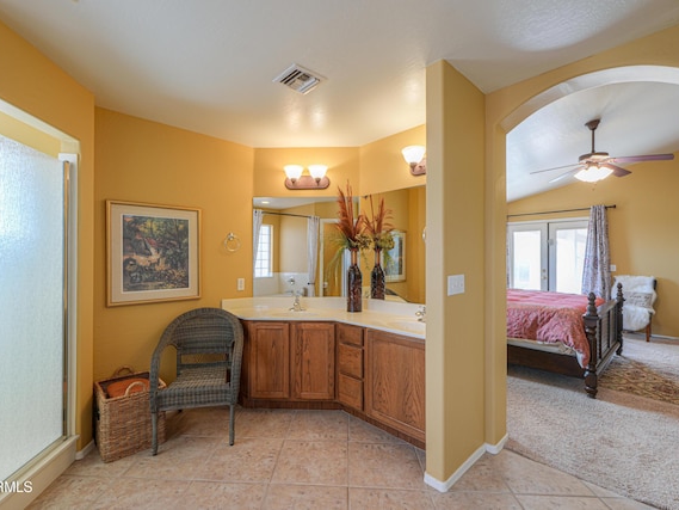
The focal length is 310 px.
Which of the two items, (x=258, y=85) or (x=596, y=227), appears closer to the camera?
(x=258, y=85)

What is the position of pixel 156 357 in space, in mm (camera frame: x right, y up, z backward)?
(-1298, -729, -2169)

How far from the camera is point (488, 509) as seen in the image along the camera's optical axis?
1709mm

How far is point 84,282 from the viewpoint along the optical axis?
2.07 m

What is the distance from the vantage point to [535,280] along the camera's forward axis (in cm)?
679

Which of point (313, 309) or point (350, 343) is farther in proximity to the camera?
point (313, 309)

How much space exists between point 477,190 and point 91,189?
269 cm

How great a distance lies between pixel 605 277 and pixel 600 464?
481cm

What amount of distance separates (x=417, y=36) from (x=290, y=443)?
106 inches

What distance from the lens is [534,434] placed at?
2458mm

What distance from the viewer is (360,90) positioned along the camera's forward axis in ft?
7.04

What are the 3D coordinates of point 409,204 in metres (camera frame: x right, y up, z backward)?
(0.61, 0.44, -2.76)

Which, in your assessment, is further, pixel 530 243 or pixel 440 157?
pixel 530 243

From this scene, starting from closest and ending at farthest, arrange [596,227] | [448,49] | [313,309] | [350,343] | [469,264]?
[448,49] < [469,264] < [350,343] < [313,309] < [596,227]

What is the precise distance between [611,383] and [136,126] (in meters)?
5.24

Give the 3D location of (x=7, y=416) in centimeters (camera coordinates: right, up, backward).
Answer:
(-183, -89, -165)

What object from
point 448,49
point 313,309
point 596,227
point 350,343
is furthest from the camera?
point 596,227

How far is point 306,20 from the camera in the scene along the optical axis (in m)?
1.51

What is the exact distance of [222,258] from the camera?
299 centimetres

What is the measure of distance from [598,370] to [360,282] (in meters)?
2.59

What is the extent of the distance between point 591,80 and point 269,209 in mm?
2646

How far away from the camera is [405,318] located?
106 inches

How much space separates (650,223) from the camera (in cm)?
548
